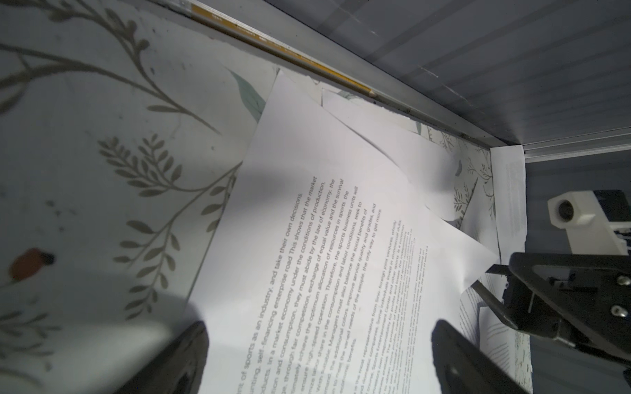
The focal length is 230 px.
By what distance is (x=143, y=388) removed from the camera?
0.205 feet

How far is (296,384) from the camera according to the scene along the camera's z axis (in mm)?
125

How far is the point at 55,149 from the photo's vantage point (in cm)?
7.4

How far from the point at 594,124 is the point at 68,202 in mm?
695

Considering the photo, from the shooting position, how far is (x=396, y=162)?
7.82 inches

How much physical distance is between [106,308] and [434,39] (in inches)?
10.02

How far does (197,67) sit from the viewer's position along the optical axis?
0.334 ft

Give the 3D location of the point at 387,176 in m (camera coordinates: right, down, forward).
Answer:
(0.059, -0.016, 0.190)

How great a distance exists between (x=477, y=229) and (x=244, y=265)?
1.111 feet

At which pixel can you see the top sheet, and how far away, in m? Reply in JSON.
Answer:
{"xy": [310, 245], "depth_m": 0.136}

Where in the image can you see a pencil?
(284, 54)

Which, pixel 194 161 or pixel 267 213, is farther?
pixel 267 213

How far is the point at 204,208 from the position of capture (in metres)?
0.100

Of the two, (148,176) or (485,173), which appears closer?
(148,176)

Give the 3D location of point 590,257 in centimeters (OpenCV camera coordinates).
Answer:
(21.1, 4.3, 17.4)

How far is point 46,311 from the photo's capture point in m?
0.071

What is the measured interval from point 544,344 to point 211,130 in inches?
33.17

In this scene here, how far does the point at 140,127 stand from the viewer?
0.088 m

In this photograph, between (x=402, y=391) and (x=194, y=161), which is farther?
(x=402, y=391)
